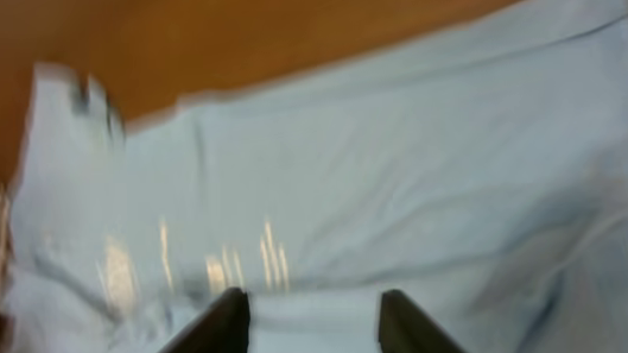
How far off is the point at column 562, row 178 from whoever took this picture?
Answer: Approx. 22.5cm
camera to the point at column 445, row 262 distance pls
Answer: Approx. 25.1cm
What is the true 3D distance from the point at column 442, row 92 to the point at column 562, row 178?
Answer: Approx. 9.1cm
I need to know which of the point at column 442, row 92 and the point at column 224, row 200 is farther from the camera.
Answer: The point at column 224, row 200
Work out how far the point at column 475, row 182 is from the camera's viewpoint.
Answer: Approx. 24.8cm
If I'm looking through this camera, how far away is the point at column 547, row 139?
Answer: Approx. 23.0cm
